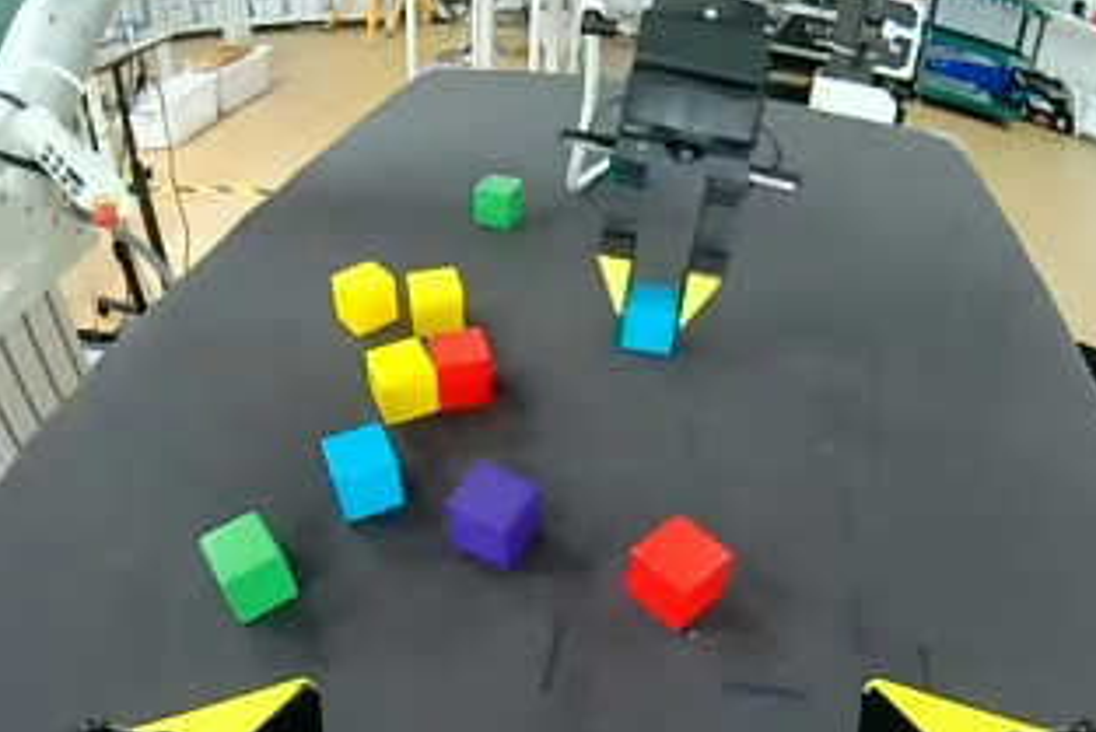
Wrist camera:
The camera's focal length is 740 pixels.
Judging by the image, how wide do you think the red cube seen at (677, 572) is in cm? Answer in JSON.
Answer: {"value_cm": 4.0}
